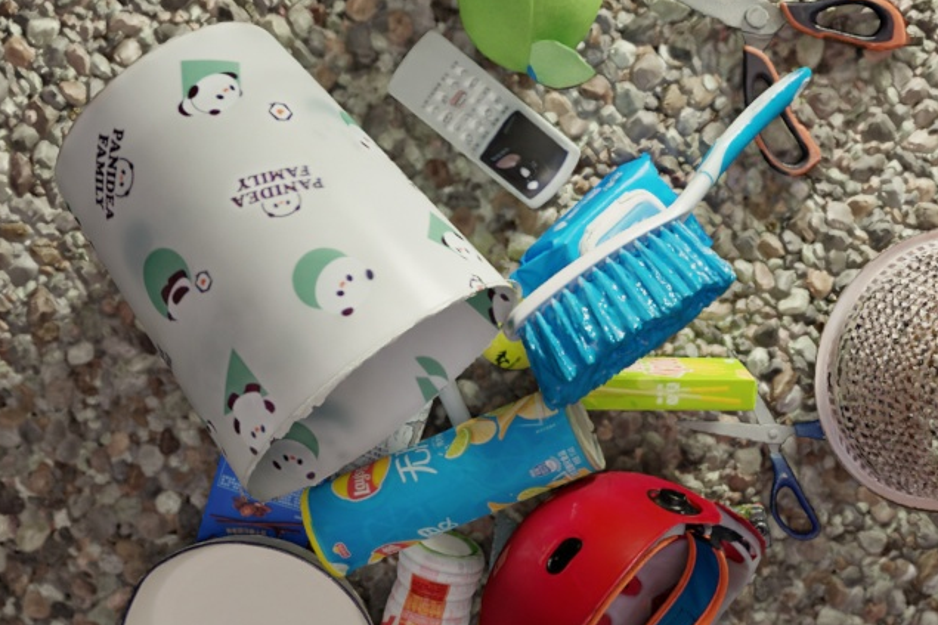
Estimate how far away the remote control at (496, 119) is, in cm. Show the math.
Opposite edges: (404, 56), (562, 185)
Actual span across the view ≈ 15.2 cm
Span in the image = sqrt((562 - 404)^2 + (185 - 56)^2) = 204 px
Focal length ≈ 1360 px
Distance = focal length * actual span / span in the image = 1360 * 15.2 / 204 = 101.3 cm
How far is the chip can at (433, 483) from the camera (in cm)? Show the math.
Opposite edges: (307, 537), (590, 420)
Actual span across the view ≈ 21.9 cm
Span in the image = sqrt((590 - 307)^2 + (537 - 420)^2) = 306 px
Distance = focal length * actual span / span in the image = 1360 * 21.9 / 306 = 97.3 cm
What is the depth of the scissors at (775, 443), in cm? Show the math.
Opposite edges: (699, 420), (810, 539)
Actual span across the view ≈ 13.0 cm
Span in the image = sqrt((810 - 699)^2 + (539 - 420)^2) = 163 px
Distance = focal length * actual span / span in the image = 1360 * 13.0 / 163 = 108.5 cm
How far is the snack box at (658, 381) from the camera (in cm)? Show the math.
Opposite edges: (582, 398), (756, 398)
Actual span across the view ≈ 13.0 cm
Span in the image = 756 - 582 = 174 px
Distance = focal length * actual span / span in the image = 1360 * 13.0 / 174 = 101.6 cm
